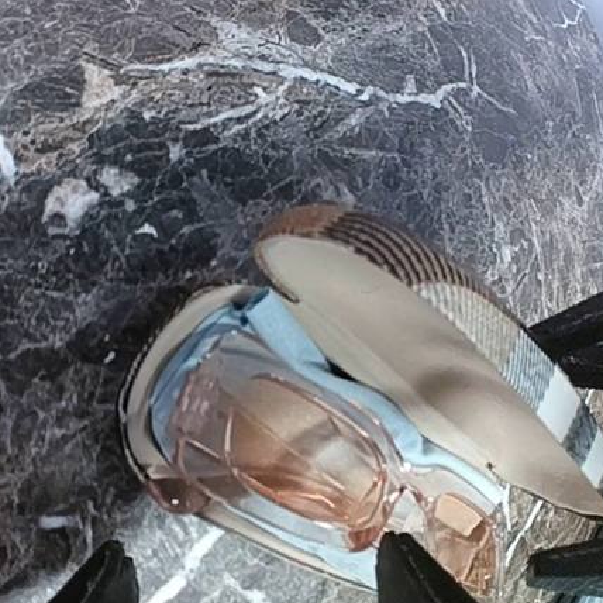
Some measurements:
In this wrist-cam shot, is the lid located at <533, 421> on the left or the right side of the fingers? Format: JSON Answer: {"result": "right"}
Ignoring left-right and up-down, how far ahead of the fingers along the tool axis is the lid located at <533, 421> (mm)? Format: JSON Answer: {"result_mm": 6}
